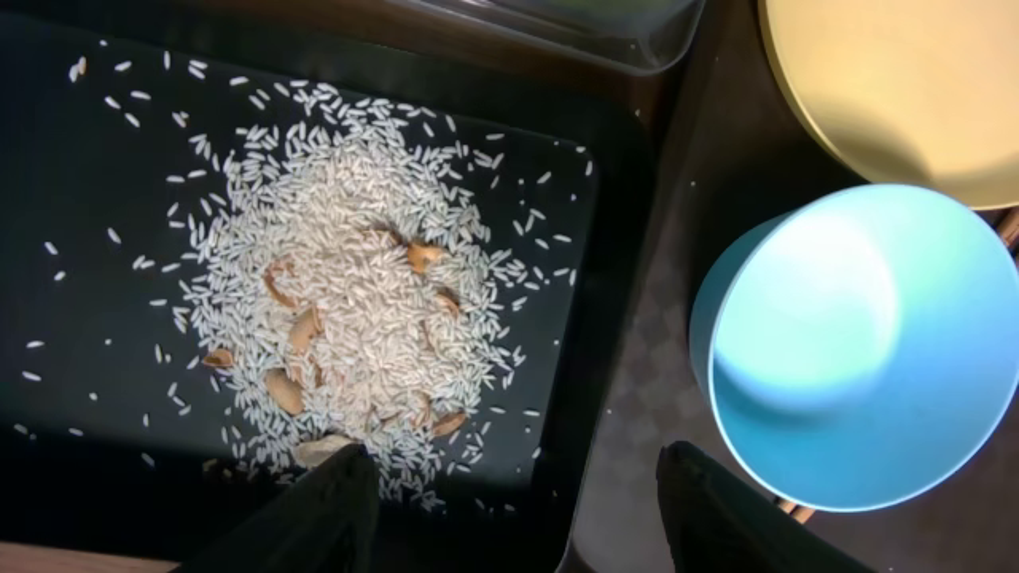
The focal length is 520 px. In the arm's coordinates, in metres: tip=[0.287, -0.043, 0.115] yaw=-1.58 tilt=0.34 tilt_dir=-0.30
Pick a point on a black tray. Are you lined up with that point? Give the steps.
Black tray: pixel (93, 503)
Where the gripper would land: (481, 329)
Gap right in the picture ≈ -0.149 m
Gap up in the picture ≈ -0.065 m
Picture right, in the arm's axes = (cos(yaw), sin(yaw)) = (cos(-1.58), sin(-1.58)) = (-0.009, -1.000)
Picture up, in the arm's axes = (-sin(yaw), cos(yaw)) = (1.000, -0.009)
Move = gap right × picture right + gap up × picture up = -0.149 × (-0.009, -1.000) + (-0.065) × (1.000, -0.009) = (-0.064, 0.150) m
New position = tip + move = (0.287, -0.043) + (-0.064, 0.150) = (0.223, 0.107) m
Length of the move = √((-0.064)² + 0.150²) = 0.163 m
Lined up (within 0.02 m)? 0.163 ≥ 0.02, so no
